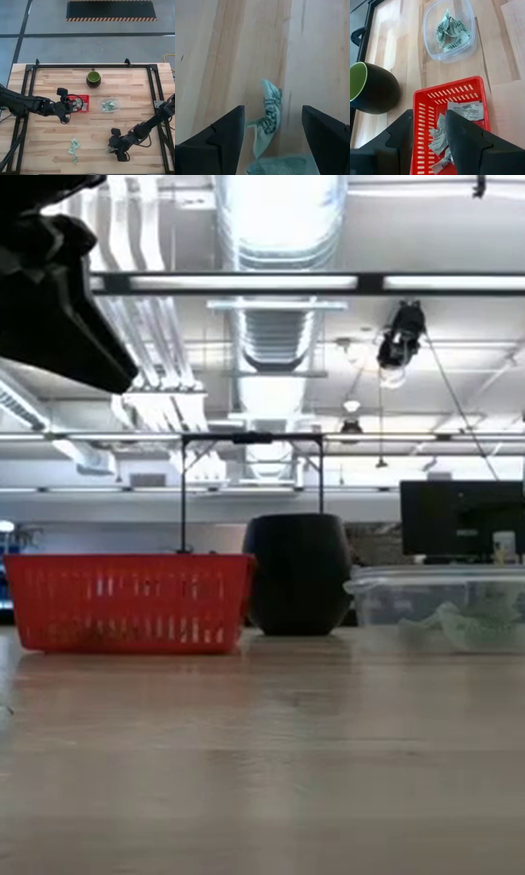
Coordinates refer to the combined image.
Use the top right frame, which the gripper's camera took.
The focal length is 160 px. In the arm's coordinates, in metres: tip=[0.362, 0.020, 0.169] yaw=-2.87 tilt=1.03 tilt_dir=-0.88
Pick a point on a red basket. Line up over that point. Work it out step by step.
Red basket: pixel (421, 104)
Where the gripper would land: (486, 151)
Offset right in the image ≈ -0.078 m
Offset up in the image ≈ 0.078 m
Image right, in the arm's axes = (cos(yaw), sin(yaw)) = (cos(-2.87), sin(-2.87)) = (-0.963, -0.268)
Image up, in the arm's axes = (-sin(yaw), cos(yaw)) = (0.268, -0.963)
Move = offset right × image right + offset up × image up = -0.078 × (-0.963, -0.268) + 0.078 × (0.268, -0.963) = (0.096, -0.054) m
Target = tip + move = (0.362, 0.020) + (0.096, -0.054) = (0.458, -0.034) m
Distance to move = √(0.096² + (-0.054)²) = 0.110 m
Lined up to begin with (within 0.02 m)? 0.110 ≥ 0.02, so no
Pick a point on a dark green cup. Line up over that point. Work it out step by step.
Dark green cup: pixel (369, 88)
Where the gripper would land: (486, 151)
Offset right in the image ≈ -0.157 m
Offset up in the image ≈ 0.110 m
Image right, in the arm's axes = (cos(yaw), sin(yaw)) = (cos(-2.87), sin(-2.87)) = (-0.963, -0.268)
Image up, in the arm's axes = (-sin(yaw), cos(yaw)) = (0.268, -0.963)
Move = offset right × image right + offset up × image up = -0.157 × (-0.963, -0.268) + 0.110 × (0.268, -0.963) = (0.181, -0.064) m
Target = tip + move = (0.362, 0.020) + (0.181, -0.064) = (0.543, -0.044) m
Distance to move = √(0.181² + (-0.064)²) = 0.192 m
Lined up to begin with (within 0.02 m)? 0.192 ≥ 0.02, so no
